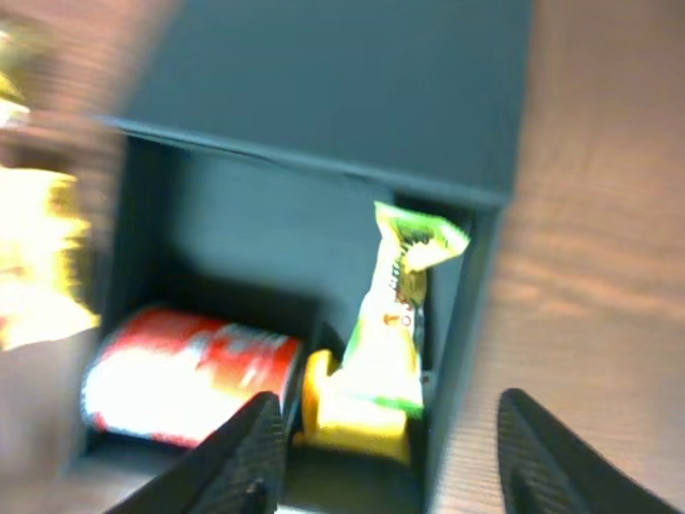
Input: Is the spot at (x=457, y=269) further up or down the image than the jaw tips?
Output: up
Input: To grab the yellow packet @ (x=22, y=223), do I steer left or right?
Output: left
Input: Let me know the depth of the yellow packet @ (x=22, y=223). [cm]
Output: 27.7
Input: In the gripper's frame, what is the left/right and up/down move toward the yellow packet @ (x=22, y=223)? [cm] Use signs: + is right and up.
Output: -22.0, -2.7
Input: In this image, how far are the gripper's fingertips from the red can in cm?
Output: 19.4
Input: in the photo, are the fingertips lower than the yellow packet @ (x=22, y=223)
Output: yes
